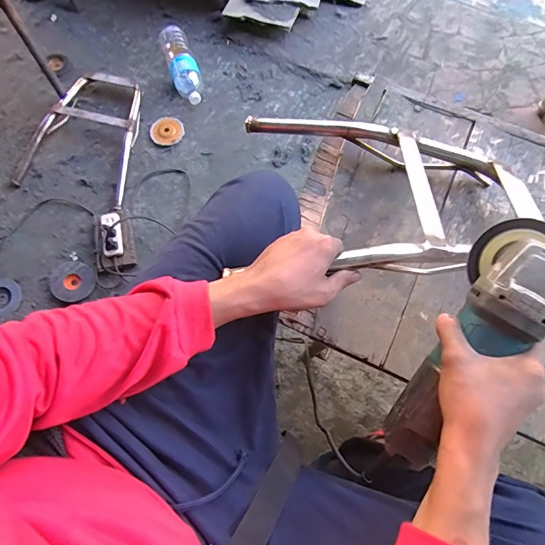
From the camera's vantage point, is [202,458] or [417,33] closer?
[202,458]

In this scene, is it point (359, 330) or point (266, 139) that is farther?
point (266, 139)

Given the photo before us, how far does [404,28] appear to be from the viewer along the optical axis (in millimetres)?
1131

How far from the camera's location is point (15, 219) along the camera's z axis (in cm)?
100.6

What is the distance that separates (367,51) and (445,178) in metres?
0.728

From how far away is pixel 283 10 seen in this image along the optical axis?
3.587 feet

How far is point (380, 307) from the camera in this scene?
521 mm

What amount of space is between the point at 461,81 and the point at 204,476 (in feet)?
3.901

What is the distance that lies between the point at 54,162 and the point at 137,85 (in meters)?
0.310

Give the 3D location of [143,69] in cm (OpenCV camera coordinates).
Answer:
(-38.3, -60.3, 113.8)

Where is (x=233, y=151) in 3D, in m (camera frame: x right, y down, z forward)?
(-0.107, -0.327, 1.040)

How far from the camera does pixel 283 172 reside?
40.41 inches

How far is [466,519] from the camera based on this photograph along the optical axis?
29.7cm

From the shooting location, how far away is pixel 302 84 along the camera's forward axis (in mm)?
1100

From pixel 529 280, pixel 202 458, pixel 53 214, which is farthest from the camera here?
pixel 53 214

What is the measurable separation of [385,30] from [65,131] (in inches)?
38.01

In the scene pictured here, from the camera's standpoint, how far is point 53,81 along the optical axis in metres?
1.060

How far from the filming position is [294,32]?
1.129m

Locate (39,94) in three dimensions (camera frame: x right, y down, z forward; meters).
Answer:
(-0.674, -0.516, 1.113)

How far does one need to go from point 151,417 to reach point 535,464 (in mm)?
845

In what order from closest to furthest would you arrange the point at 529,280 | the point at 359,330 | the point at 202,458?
the point at 529,280 < the point at 202,458 < the point at 359,330

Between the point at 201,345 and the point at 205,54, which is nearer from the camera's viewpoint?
the point at 201,345

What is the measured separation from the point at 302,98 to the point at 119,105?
529 millimetres
